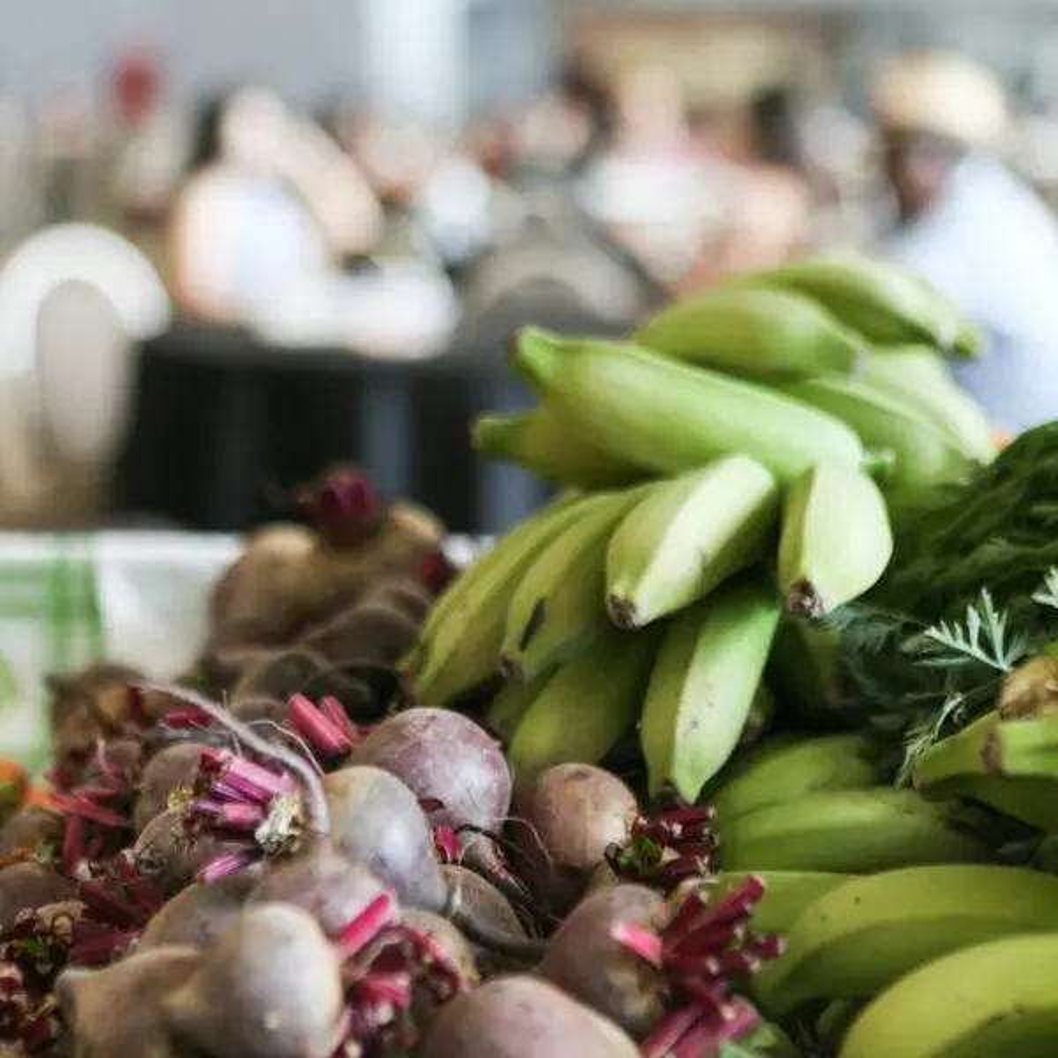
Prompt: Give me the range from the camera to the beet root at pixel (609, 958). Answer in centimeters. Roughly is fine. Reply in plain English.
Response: Along the camera's viewing axis, the beet root at pixel (609, 958) is 100 centimeters out.

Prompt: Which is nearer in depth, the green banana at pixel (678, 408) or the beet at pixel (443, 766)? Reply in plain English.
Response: Between the green banana at pixel (678, 408) and the beet at pixel (443, 766), the one more in the foreground is the beet.

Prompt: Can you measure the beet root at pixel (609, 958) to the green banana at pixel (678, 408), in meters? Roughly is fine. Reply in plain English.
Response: Straight-line distance, the beet root at pixel (609, 958) to the green banana at pixel (678, 408): 0.41 meters.

